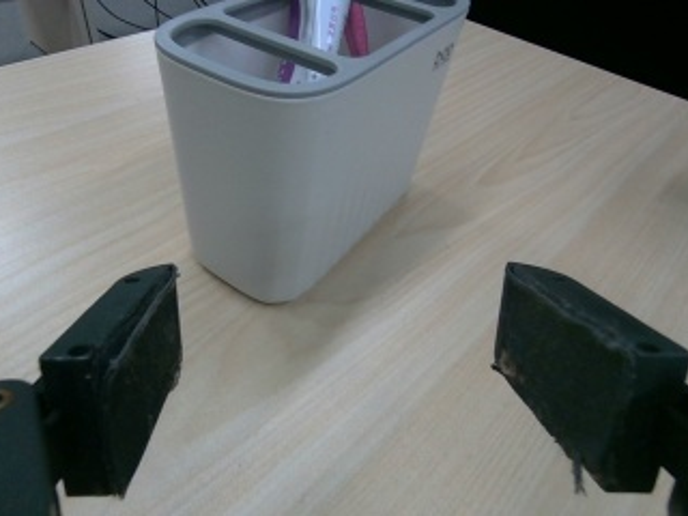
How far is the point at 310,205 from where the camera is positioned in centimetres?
18.5

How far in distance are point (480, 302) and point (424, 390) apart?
66 millimetres

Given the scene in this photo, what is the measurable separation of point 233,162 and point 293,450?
0.113m

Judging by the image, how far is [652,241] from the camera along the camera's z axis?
31.0 cm

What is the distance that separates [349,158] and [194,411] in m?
0.119

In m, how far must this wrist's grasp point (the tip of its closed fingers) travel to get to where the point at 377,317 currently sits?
0.121

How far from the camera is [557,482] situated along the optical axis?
0.189m

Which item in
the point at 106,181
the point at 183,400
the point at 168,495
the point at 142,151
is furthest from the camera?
the point at 142,151

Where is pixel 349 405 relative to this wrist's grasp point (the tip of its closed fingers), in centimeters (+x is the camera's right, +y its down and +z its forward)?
(0.2, 5.4, 8.3)

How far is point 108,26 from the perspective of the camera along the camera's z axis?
1905mm

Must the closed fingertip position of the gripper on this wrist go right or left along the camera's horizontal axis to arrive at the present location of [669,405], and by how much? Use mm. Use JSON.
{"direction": "right", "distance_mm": 46}

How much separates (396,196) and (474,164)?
0.309 ft

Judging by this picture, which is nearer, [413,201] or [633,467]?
[633,467]

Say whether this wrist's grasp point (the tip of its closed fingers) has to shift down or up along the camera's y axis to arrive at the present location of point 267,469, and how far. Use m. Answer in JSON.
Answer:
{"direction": "down", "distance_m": 0.072}

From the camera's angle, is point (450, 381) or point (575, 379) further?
point (450, 381)

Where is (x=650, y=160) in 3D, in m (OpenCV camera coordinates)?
(0.238, -0.076, 0.383)

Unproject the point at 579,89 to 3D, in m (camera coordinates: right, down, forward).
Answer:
(0.222, -0.160, 0.461)

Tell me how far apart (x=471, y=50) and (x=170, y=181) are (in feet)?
1.189

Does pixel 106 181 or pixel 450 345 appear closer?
pixel 450 345

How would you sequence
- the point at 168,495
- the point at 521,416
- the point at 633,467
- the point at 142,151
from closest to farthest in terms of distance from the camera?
the point at 633,467 < the point at 168,495 < the point at 521,416 < the point at 142,151

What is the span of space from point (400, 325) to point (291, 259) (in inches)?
2.58

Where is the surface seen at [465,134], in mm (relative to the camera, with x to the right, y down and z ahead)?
(94, -97, 374)

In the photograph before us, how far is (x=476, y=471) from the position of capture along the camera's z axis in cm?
18.6

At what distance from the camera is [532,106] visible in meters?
0.422

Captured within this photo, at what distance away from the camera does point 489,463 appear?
0.621ft

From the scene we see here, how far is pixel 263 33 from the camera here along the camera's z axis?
0.574ft

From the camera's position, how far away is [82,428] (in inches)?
2.50
